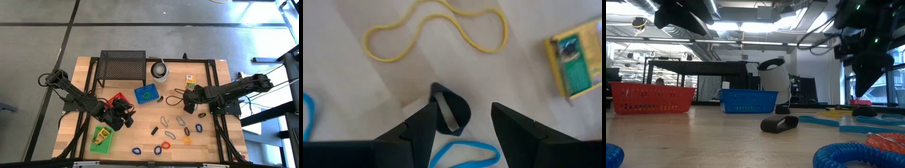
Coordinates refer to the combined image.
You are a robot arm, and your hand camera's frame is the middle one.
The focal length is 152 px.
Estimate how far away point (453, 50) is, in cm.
15.2
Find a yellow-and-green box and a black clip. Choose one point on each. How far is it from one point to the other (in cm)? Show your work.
Yellow-and-green box: at (576, 63), depth ≈ 16.1 cm
Black clip: at (449, 114), depth ≈ 15.5 cm
Difference in the image plane ≈ 14.6 cm
Depth difference = 16.1 - 15.5 = 0.6 cm
Total distance = √(difference in the image plane² + depth difference²) = √(14.6² + 0.6²) = 14.6 cm
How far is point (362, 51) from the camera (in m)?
0.141
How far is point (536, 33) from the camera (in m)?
0.163
